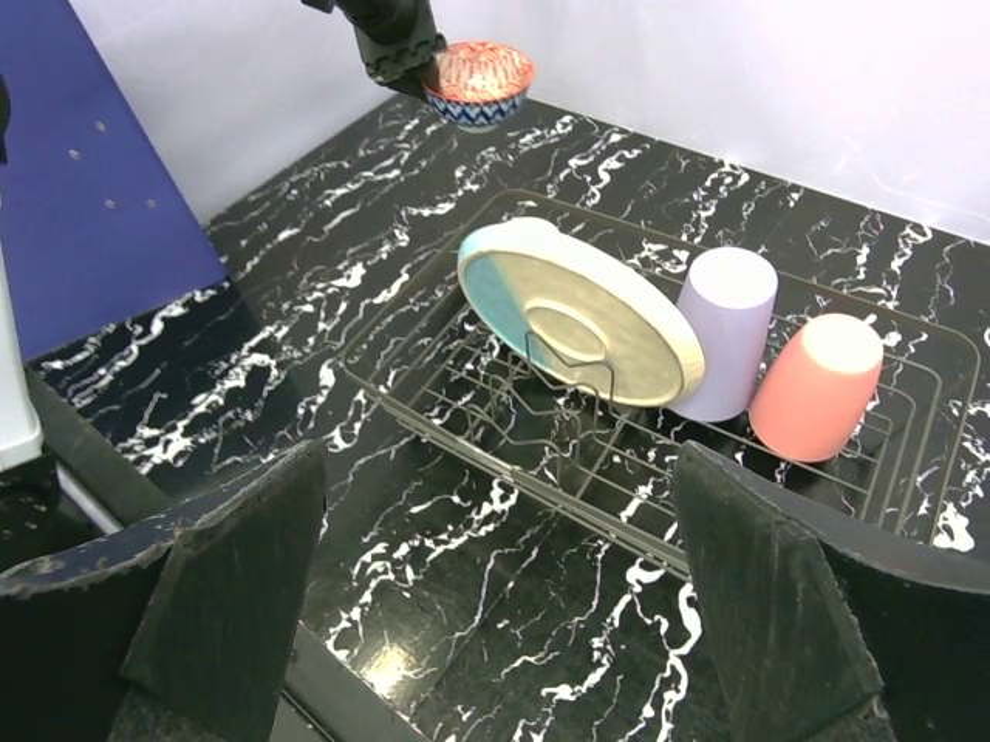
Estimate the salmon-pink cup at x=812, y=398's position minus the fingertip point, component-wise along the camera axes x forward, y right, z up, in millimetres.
(275, 221, 5)
